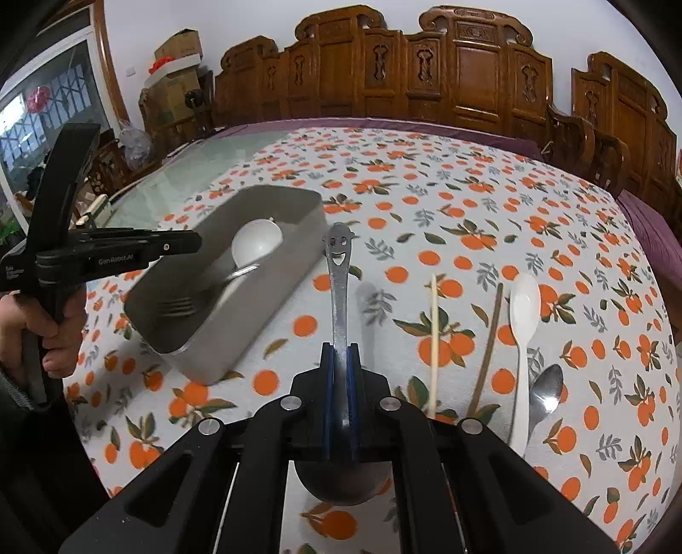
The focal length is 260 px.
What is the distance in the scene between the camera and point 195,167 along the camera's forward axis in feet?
2.01

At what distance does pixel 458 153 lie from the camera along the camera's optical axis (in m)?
0.43

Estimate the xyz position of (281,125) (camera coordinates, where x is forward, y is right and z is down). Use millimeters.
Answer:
(1198, -314, -874)

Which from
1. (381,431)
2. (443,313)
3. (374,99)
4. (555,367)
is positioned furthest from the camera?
(374,99)

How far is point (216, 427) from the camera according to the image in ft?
0.21

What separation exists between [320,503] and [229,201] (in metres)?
0.31

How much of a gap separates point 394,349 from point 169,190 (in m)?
0.65

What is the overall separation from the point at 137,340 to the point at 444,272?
1.087 ft

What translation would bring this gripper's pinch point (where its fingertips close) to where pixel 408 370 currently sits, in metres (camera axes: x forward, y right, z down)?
(0.049, 0.048, 0.023)

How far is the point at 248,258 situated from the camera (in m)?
0.25

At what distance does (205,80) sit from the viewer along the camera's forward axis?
1.38 meters

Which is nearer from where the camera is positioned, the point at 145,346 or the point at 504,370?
the point at 504,370

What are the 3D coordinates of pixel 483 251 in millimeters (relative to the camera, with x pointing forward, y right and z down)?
(246, 152, -38)

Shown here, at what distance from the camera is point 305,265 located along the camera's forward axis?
247 millimetres

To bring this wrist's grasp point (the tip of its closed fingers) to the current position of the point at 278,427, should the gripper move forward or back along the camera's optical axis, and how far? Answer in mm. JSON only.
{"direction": "back", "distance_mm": 63}

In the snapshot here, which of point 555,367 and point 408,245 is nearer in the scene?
point 555,367

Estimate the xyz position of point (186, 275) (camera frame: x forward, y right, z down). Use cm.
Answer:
(25.6, -16.9, -1.3)

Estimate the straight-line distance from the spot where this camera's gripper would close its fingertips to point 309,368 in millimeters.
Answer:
69

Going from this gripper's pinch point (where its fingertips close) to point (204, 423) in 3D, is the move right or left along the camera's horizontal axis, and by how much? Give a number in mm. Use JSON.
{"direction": "left", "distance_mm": 42}

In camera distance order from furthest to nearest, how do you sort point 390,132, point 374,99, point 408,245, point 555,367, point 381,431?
point 374,99 > point 390,132 > point 408,245 > point 555,367 > point 381,431

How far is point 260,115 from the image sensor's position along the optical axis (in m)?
1.38

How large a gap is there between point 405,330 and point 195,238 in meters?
0.20

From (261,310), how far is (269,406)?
5.51 inches

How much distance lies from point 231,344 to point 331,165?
362 mm

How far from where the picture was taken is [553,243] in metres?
0.24

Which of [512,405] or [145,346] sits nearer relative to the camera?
[512,405]

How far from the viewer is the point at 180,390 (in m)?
0.18
